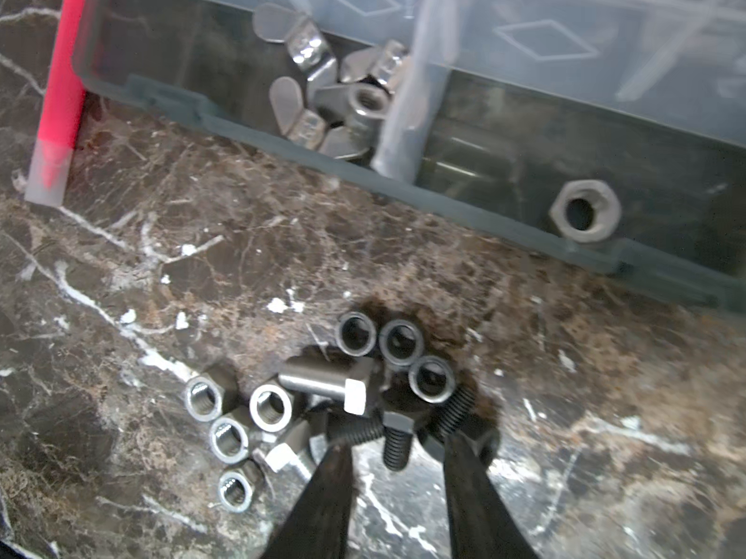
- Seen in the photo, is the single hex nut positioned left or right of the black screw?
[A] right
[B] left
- A
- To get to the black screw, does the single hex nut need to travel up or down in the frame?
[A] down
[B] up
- A
